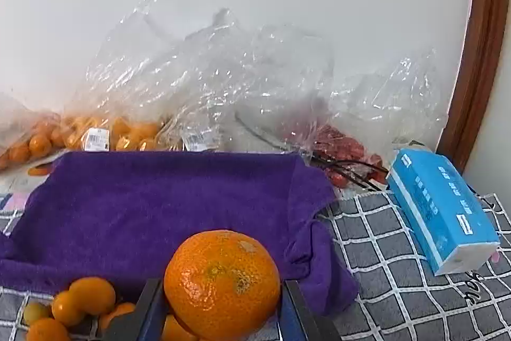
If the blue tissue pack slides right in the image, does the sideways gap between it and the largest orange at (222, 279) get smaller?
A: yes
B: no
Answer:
B
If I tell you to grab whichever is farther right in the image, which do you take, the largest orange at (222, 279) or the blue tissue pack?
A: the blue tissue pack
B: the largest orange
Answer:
A
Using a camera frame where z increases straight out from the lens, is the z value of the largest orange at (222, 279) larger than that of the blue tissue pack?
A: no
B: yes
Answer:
A
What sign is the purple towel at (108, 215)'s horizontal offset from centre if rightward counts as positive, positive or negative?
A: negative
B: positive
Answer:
A
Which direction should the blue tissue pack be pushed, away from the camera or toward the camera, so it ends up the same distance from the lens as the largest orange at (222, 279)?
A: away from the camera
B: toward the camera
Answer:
B
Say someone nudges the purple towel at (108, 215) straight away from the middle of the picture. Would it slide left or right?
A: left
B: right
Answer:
A
